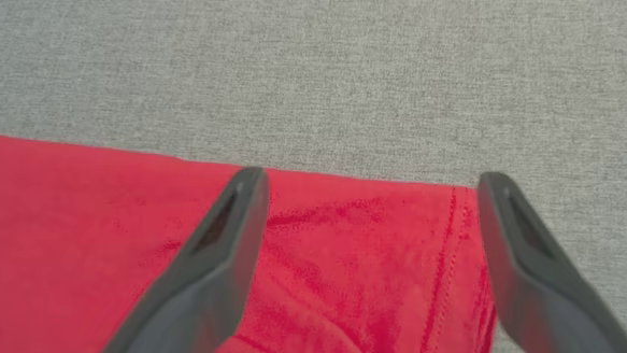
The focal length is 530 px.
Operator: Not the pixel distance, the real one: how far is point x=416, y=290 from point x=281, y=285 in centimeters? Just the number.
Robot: 4.8
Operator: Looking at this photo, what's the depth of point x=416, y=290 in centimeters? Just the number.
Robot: 18.9
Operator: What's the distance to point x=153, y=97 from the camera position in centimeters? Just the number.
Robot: 24.1
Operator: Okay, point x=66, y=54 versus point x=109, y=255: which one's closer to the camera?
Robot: point x=109, y=255
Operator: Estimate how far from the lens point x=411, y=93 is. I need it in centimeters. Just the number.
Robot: 22.3
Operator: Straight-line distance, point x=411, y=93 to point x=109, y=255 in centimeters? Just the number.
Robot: 13.8
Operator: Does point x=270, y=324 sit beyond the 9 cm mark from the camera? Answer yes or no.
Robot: yes
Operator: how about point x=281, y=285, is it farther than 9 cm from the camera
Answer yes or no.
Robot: yes
